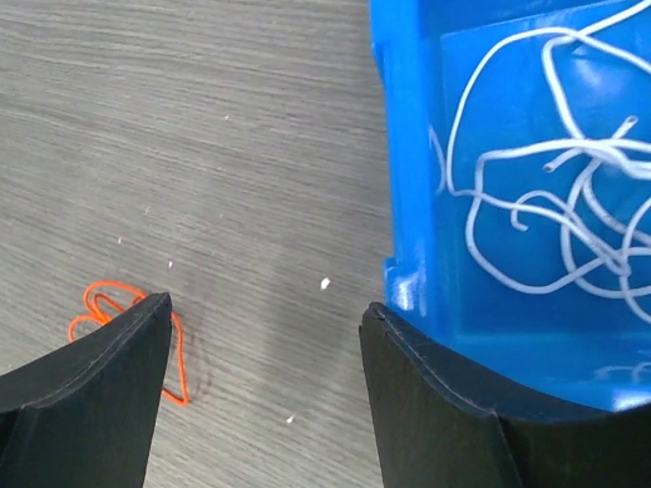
to reach the blue bin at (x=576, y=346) do the jaws go right? True or false? -> True.
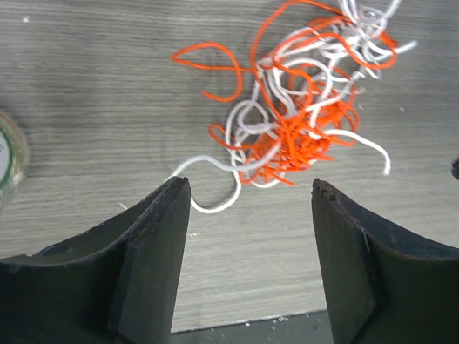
to reach the small labelled bottle do the jaws go right? True or false? -> False.
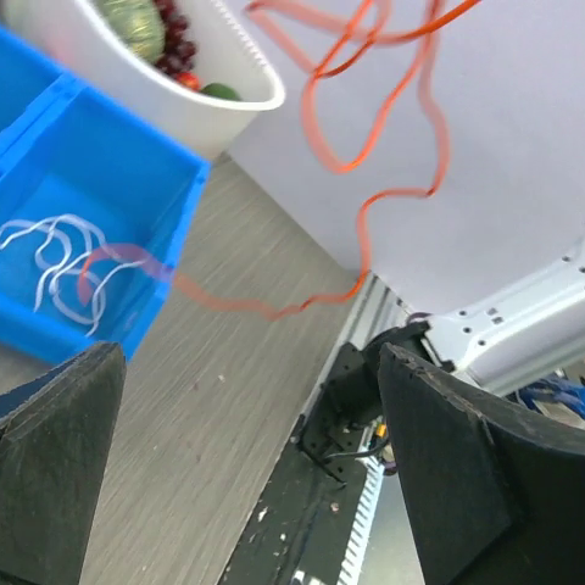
to reach the blue three-compartment bin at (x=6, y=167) do the jaws go right? True or false? -> False.
